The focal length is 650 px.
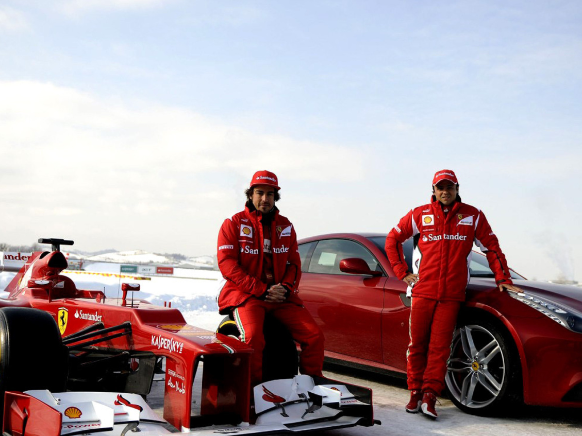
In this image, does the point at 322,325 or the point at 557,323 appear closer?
the point at 557,323

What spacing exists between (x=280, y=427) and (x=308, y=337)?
951mm

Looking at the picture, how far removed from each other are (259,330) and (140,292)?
13771 millimetres

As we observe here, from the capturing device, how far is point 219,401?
147 inches

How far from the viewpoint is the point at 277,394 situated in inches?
157

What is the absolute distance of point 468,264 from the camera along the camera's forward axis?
5.02 metres

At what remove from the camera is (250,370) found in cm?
386

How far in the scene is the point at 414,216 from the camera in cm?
534

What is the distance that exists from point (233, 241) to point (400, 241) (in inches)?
61.9

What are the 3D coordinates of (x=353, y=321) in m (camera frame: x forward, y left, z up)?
(5.89, -0.57, -0.95)

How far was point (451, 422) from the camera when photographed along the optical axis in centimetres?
456

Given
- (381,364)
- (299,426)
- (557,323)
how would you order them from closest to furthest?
1. (299,426)
2. (557,323)
3. (381,364)

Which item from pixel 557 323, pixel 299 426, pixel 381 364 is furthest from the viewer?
pixel 381 364

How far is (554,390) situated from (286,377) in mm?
1831

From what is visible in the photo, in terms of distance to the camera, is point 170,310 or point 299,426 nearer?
point 299,426

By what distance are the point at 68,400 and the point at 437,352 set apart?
268 centimetres

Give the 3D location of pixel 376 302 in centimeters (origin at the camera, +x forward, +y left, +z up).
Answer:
(574, -76, -76)

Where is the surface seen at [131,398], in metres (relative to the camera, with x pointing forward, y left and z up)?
(3.53, 0.87, -0.99)

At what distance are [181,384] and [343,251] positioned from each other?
124 inches

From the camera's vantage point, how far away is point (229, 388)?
148 inches

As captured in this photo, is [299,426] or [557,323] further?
[557,323]

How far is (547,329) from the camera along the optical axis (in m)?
4.46

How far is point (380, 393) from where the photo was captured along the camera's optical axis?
224 inches
